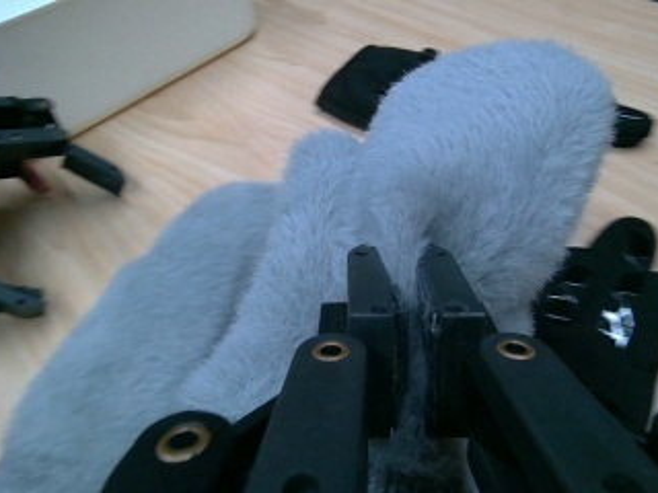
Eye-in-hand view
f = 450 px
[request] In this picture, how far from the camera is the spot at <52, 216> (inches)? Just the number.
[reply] 12.6
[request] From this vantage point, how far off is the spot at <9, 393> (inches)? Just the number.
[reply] 9.5
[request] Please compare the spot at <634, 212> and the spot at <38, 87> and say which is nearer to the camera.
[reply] spot at <634, 212>
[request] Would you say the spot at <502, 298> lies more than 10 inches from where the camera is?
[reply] nope
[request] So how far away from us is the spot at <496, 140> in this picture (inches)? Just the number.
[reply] 4.4
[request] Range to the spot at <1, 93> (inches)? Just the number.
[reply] 12.5
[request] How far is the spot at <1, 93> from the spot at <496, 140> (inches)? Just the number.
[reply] 13.5
